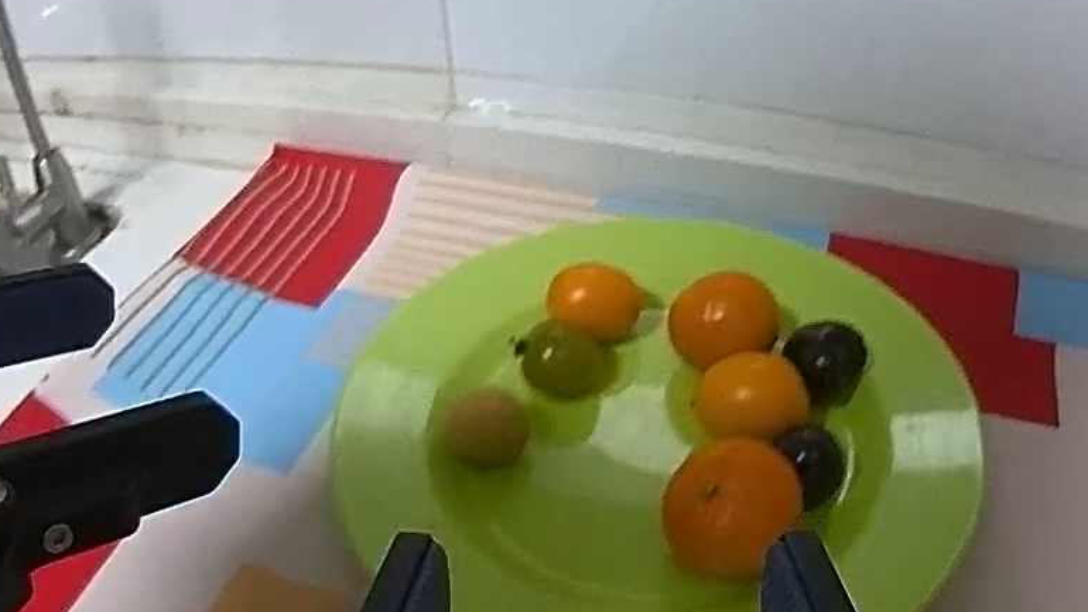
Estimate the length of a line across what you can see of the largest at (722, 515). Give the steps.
Actual size ≈ 4.2 cm
Opposite edges: (685, 570), (770, 446)
Size in pixels = √((770 - 685)² + (570 - 446)²) = 150 px
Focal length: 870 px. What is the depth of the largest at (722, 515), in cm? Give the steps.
Distance from the camera = focal length · actual size / size in pixels = 870 · 4.2 / 150 = 24.4 cm
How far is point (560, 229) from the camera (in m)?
0.37
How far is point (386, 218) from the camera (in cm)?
40.2
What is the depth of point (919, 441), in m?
0.28
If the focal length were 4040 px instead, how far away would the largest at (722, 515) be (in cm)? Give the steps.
Distance from the camera = focal length · actual size / size in pixels = 4040 · 4.2 / 150 = 113.1 cm
